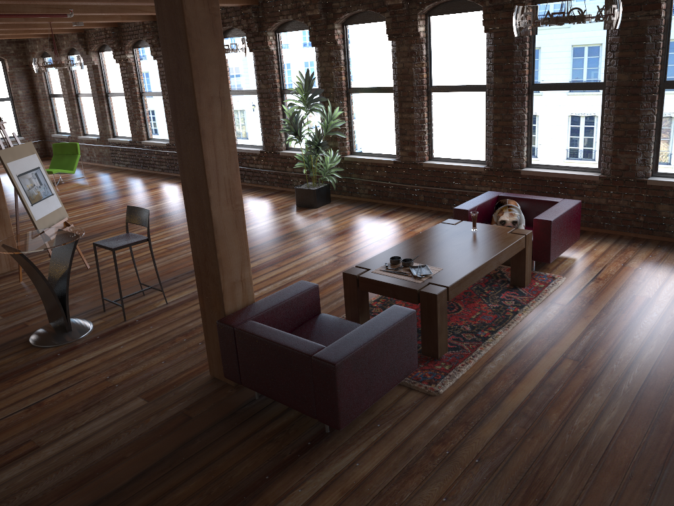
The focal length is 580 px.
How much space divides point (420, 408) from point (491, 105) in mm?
4794

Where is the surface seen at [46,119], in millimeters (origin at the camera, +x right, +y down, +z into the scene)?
(-7876, -2882, 15803)

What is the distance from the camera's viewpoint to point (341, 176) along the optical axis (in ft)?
30.1

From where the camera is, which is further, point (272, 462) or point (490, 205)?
point (490, 205)

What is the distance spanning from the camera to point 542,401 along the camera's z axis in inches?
151

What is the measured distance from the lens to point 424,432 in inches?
143

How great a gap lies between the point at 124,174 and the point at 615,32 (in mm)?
10292

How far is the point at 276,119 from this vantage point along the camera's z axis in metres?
10.1

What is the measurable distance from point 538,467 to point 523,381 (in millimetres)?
879

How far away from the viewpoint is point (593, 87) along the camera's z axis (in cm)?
679

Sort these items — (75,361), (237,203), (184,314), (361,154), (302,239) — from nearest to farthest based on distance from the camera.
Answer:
(237,203), (75,361), (184,314), (302,239), (361,154)

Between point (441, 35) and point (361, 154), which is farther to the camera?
point (361, 154)

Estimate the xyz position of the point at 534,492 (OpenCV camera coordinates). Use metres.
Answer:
(1.05, 1.41, 3.08)

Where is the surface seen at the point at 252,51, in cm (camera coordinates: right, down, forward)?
(-145, -299, 1002)

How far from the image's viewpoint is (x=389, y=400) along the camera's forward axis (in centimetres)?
398

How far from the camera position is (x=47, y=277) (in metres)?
6.85

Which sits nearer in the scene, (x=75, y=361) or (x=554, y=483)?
(x=554, y=483)

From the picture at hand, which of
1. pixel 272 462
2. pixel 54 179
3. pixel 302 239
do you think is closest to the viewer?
pixel 272 462

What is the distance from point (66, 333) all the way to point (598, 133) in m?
6.12

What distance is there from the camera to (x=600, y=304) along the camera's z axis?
16.9 feet

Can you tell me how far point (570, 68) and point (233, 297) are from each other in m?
5.07

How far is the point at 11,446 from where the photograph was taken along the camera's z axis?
3783 mm

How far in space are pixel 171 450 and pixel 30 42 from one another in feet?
48.4
